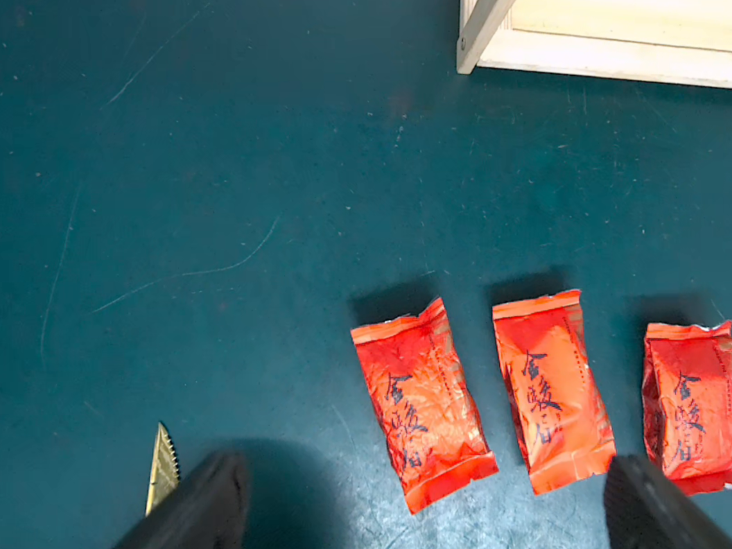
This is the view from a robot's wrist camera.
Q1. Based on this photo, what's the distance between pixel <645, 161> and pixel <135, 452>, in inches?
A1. 13.6 in

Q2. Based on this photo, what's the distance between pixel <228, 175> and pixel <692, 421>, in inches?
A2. 11.8 in

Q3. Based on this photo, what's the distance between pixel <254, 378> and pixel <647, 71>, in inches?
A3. 11.4 in

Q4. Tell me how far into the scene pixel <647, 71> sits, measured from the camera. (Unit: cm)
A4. 25.6 cm

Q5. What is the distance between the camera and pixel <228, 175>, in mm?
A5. 279 mm

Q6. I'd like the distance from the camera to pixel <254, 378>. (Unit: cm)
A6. 28.3 cm

